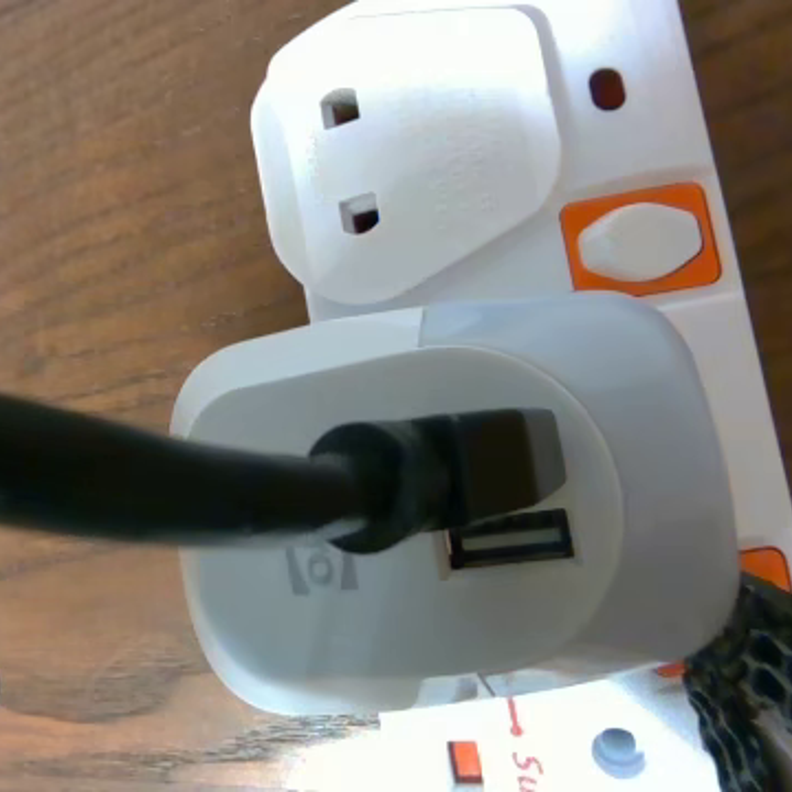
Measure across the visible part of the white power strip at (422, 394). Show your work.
Physical size ≈ 8.3 cm
Endpoints: (181, 394), (764, 394)
Size in the image = 764 − 181 = 583 px
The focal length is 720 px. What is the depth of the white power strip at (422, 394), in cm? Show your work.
Depth = focal length × physical size ÷ size in the image = 720 × 8.3 ÷ 583 = 10.3 cm
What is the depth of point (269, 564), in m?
0.09
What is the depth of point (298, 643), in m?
0.09
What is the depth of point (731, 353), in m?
0.10
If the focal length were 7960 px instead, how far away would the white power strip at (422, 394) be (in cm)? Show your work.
Depth = focal length × physical size ÷ size in the image = 7960 × 8.3 ÷ 583 = 113.3 cm
